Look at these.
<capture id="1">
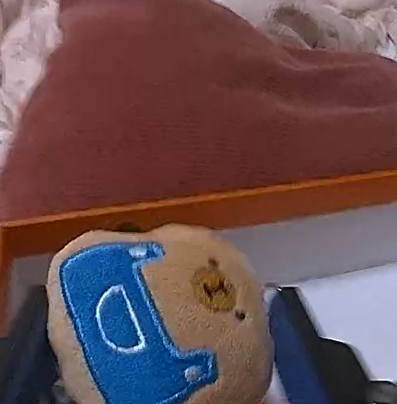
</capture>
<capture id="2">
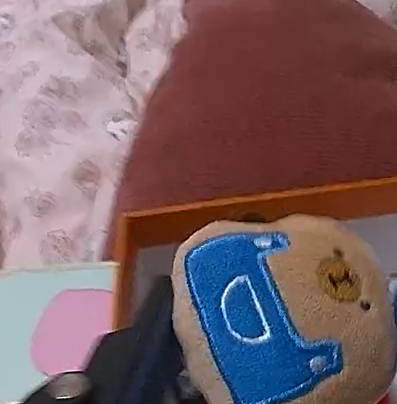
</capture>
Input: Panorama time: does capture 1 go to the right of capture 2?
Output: Yes
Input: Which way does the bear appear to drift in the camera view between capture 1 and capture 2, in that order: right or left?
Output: Right
